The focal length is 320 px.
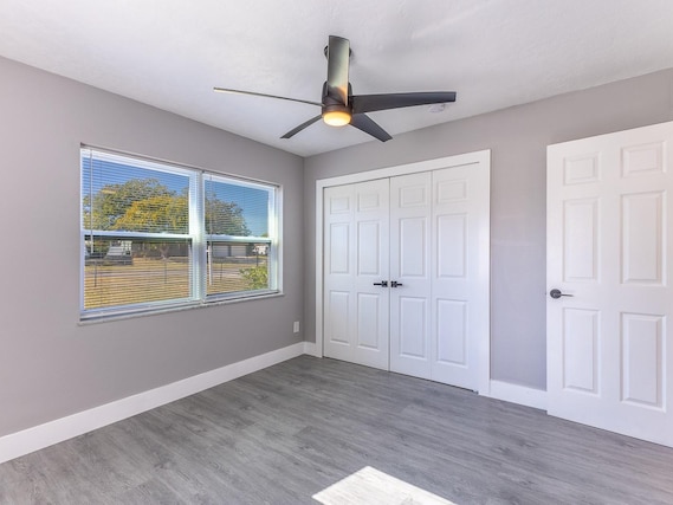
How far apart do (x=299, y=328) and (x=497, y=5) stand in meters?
3.68

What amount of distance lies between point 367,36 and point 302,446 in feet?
8.60

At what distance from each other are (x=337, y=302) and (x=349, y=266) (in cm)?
48

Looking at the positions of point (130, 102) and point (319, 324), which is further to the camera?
point (319, 324)

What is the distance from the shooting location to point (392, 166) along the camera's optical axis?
3.51m

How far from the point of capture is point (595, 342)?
91.7 inches

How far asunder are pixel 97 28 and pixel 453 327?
11.2ft

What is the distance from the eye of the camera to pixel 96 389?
2522 mm

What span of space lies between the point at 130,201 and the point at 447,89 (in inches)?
107

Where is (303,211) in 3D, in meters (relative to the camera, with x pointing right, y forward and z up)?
(-0.43, 4.31, 0.55)

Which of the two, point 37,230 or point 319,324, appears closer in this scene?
point 37,230

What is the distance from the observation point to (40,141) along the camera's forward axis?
2304 millimetres

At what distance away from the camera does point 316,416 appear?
2.60m

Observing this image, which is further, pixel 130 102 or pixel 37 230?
pixel 130 102

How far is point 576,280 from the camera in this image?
240 centimetres

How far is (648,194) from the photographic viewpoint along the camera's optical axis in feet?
7.00

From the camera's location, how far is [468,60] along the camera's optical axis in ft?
6.96

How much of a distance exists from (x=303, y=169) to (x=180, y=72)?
208cm

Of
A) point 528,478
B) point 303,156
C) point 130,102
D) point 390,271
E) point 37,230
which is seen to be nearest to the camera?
point 528,478

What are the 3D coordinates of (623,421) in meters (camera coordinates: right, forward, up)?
(2.03, 2.21, -1.19)

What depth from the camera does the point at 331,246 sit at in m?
4.06

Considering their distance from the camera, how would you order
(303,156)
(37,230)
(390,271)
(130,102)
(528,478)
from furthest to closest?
(303,156) > (390,271) > (130,102) > (37,230) > (528,478)

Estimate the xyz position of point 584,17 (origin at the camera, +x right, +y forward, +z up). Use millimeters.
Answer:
(1355, 1715, 1281)
